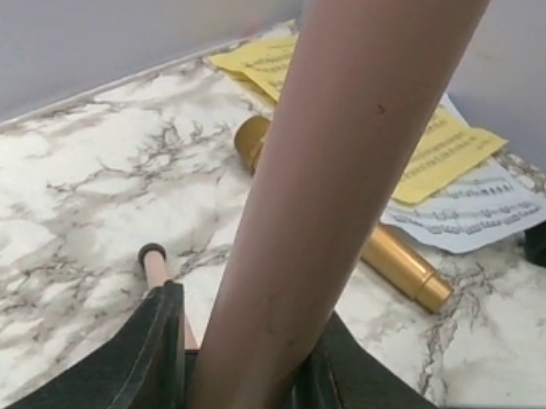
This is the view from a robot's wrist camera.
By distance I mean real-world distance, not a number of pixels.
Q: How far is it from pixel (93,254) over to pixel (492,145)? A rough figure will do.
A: 47 centimetres
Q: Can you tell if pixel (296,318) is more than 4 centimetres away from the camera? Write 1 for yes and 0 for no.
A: 1
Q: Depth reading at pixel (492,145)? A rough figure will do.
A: 72 centimetres
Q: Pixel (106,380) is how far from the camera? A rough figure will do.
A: 9 centimetres
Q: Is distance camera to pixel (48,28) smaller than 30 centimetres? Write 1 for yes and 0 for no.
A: 0
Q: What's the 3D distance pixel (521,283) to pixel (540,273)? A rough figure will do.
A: 3 centimetres
